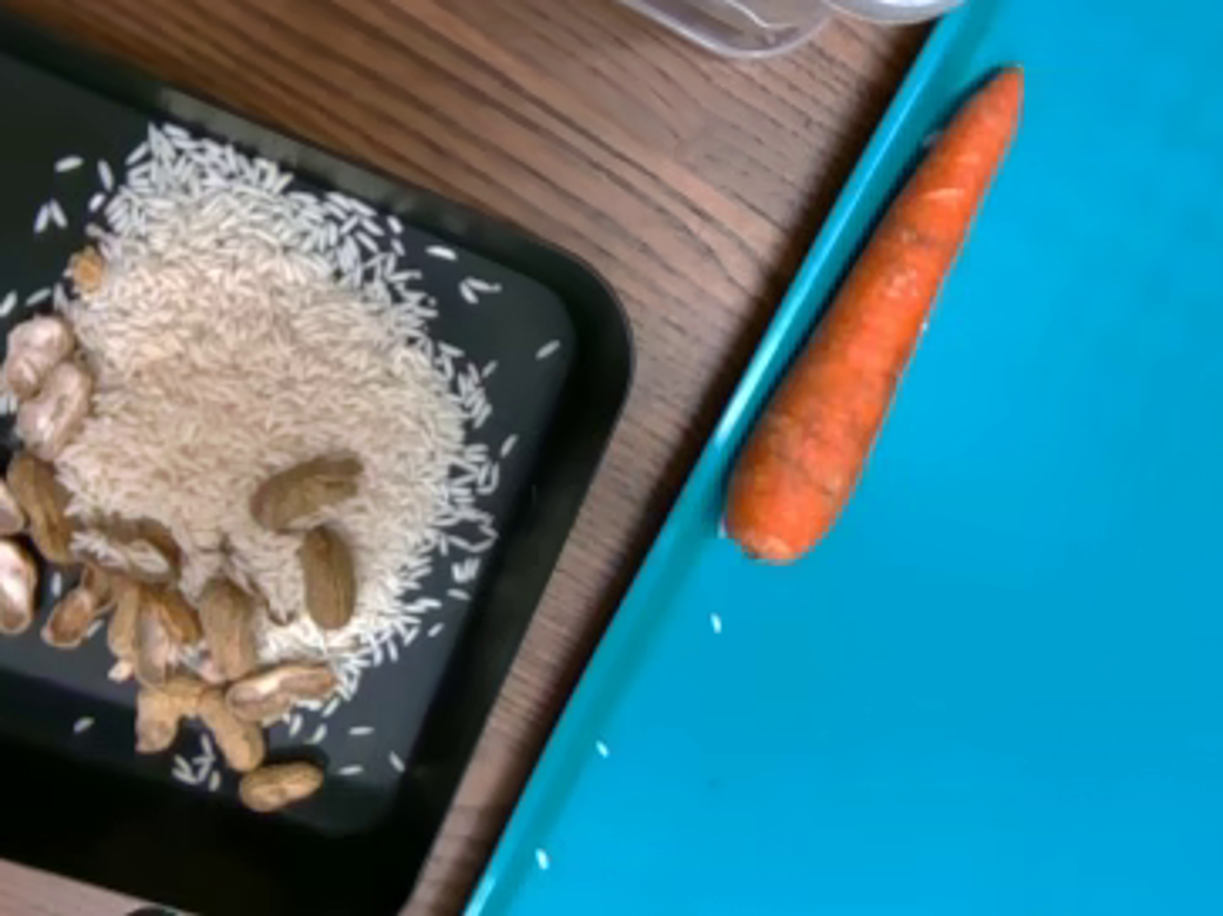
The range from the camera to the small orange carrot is 267 millimeters.
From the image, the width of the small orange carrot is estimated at 22 millimeters.
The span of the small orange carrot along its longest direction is 121 millimeters.
